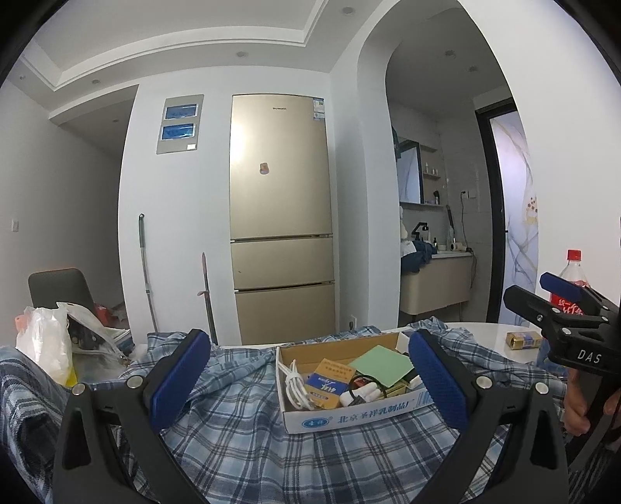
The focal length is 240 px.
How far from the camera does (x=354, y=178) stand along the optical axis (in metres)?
1.49

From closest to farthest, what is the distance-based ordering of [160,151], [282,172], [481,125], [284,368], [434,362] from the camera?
[434,362], [284,368], [282,172], [160,151], [481,125]

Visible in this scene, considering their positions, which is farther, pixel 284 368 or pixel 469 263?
pixel 469 263

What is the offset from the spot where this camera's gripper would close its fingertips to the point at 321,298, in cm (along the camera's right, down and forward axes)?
(5.6, 16.1, 111.8)

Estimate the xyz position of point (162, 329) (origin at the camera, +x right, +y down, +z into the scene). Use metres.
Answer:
(-1.103, 0.505, 1.480)

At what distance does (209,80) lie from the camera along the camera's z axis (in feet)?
4.53

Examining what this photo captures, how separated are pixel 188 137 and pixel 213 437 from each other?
181.2cm

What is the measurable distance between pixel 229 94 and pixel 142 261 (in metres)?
1.42

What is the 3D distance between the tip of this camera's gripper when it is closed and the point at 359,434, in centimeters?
20.3

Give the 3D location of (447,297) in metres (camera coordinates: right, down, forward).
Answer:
(1.044, 0.275, 1.595)

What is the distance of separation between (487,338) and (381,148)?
1300 millimetres

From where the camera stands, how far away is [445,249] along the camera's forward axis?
6.450ft

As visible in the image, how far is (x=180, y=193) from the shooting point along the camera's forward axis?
4.740ft

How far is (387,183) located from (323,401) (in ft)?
4.56

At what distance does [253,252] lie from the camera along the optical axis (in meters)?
1.14

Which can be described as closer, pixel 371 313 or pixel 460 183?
pixel 371 313

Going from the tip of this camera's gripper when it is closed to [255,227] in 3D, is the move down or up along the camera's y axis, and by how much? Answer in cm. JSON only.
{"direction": "up", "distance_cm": 20.1}

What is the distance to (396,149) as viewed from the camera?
1476 mm

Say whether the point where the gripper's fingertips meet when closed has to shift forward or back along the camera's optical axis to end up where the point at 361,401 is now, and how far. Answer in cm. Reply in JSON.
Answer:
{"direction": "forward", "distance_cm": 11.8}

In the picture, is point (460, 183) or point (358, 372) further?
point (460, 183)

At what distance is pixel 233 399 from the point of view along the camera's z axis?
0.977 ft

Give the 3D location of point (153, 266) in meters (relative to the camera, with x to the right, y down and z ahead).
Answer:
(-1.117, 0.033, 1.435)

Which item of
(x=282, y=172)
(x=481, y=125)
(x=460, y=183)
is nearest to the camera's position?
(x=282, y=172)

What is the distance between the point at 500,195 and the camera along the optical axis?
1.47 meters

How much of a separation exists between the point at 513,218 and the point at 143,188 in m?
2.87

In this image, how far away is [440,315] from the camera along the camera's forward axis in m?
2.11

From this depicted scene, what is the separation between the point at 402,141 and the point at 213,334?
217.0cm
